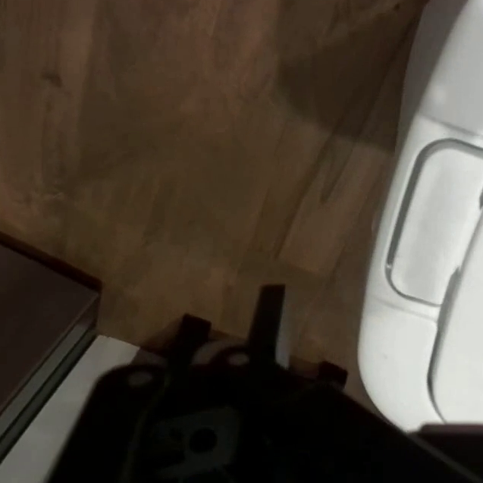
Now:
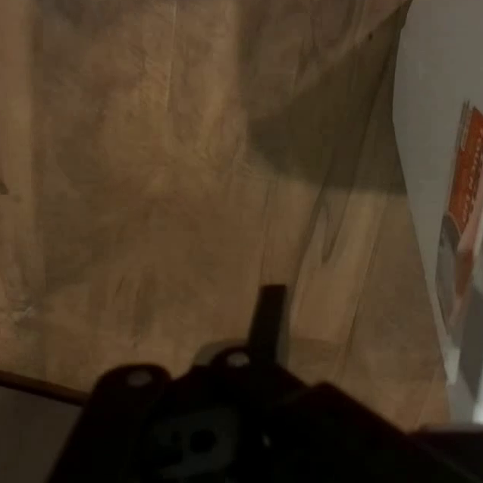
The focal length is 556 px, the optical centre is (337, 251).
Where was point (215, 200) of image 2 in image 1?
[238, 127]
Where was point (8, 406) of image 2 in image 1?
[28, 273]
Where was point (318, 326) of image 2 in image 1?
[306, 257]
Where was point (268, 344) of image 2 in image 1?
on the gripper
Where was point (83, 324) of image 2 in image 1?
[104, 215]
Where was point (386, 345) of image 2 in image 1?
[363, 285]
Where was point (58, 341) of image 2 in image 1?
[79, 227]
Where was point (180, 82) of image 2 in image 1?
[227, 16]
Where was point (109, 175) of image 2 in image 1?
[151, 87]
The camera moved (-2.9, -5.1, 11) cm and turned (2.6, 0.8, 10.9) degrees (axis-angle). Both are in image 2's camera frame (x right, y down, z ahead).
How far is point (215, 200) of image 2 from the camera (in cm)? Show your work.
Match in image 1: (238, 127)
Lens distortion: small
With the camera's turn undone = (238, 127) rotated by (-2.6, -0.8, -10.9) degrees = (212, 174)
Parallax in y = 174 - 200 = -26 px
Pixels from centre = 174 - 251 = -77 px
Depth = (focal length * move down - pixels from centre * move ahead) / parallax = (556 * (-5.1) - (-77) * 11) / (-26) = (-2835.6 - (-847)) / (-26) = -1988.6 / (-26) = 76.5 cm
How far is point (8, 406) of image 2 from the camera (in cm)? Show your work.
Match in image 1: (28, 273)
Lens distortion: small
With the camera's turn undone = (28, 273) rotated by (-2.6, -0.8, -10.9) degrees = (28, 358)
Parallax in y = 358 - 406 = -48 px
Pixels from centre = 358 - 251 = 107 px
Depth = (focal length * move down - pixels from centre * move ahead) / parallax = (556 * (-5.1) - 107 * 11) / (-48) = (-2835.6 - 1177) / (-48) = -4012.6 / (-48) = 83.6 cm
